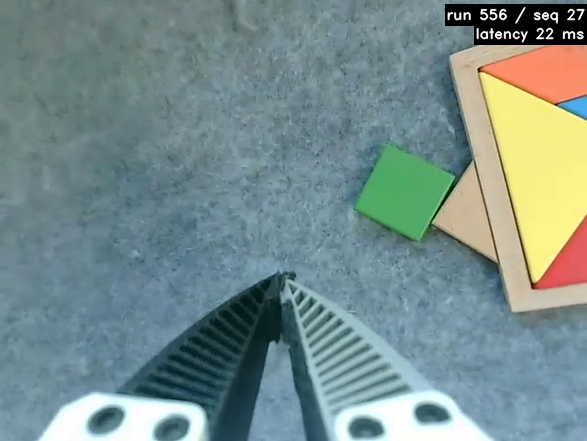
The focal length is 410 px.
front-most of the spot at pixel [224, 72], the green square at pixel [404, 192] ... The green square at pixel [404, 192]
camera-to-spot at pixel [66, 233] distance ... 27 cm
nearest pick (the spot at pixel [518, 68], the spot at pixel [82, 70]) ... The spot at pixel [518, 68]
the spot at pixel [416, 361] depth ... 21 cm
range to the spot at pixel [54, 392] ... 28 cm
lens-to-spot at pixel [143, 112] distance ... 25 cm
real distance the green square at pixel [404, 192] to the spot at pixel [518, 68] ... 7 cm
